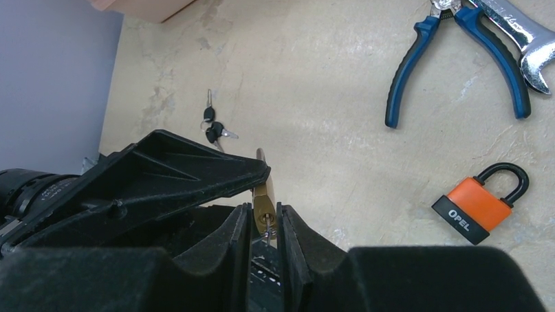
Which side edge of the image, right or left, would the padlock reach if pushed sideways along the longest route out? Left
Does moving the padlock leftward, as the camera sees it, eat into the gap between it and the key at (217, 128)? Yes
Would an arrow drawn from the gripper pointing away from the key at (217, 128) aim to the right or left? Right
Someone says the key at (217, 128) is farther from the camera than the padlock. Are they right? Yes
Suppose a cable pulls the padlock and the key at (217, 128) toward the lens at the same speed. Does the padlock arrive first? Yes
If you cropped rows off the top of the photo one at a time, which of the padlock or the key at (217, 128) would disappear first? The key
